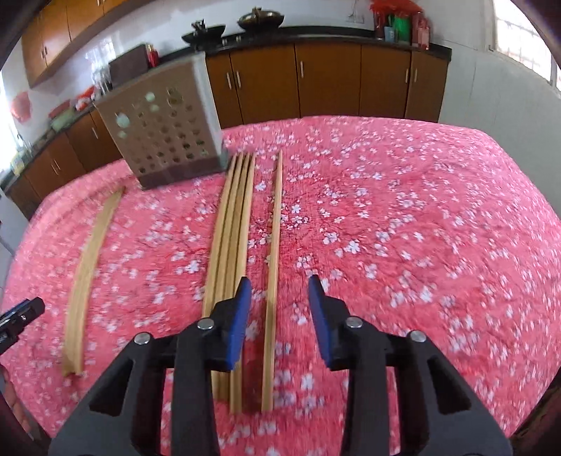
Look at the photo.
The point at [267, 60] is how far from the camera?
38.7 in
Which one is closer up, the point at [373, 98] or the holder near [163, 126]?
The holder near [163, 126]
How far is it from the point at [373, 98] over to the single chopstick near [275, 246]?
59.3 in
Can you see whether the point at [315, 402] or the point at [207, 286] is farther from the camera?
The point at [207, 286]
